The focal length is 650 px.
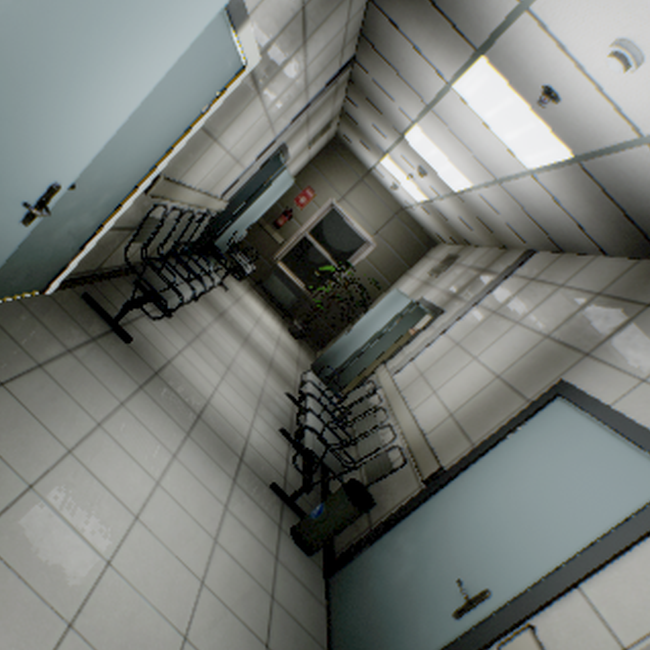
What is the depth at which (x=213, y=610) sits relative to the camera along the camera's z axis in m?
3.22

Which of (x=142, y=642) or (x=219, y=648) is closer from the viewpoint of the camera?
(x=142, y=642)

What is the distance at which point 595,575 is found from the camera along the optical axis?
3011 mm

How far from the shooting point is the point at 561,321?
5.76 m

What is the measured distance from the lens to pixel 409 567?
13.5 ft

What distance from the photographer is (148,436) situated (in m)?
4.16

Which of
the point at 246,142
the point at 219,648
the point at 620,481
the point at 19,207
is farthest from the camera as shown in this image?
the point at 246,142

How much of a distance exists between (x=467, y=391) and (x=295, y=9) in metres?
3.36

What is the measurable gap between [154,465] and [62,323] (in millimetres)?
1282

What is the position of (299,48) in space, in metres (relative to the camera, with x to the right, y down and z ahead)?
(-0.25, -2.09, 5.28)

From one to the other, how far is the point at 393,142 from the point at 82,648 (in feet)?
27.8

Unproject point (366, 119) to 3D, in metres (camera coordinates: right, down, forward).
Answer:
(0.48, -2.87, 9.93)

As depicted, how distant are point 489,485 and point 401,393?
309 cm

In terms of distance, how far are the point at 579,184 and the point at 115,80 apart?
402 centimetres

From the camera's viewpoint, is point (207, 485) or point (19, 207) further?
point (207, 485)

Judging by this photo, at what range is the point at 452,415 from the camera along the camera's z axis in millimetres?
5746

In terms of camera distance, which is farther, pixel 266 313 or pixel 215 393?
pixel 266 313

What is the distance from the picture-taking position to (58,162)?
2.42 m

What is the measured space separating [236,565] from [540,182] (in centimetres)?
414

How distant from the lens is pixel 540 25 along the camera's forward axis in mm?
4039

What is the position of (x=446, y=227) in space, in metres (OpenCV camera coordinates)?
(1.89, -1.54, 11.66)

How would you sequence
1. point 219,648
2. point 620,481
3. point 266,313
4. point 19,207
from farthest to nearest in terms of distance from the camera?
1. point 266,313
2. point 620,481
3. point 219,648
4. point 19,207

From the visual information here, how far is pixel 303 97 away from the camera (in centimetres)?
717
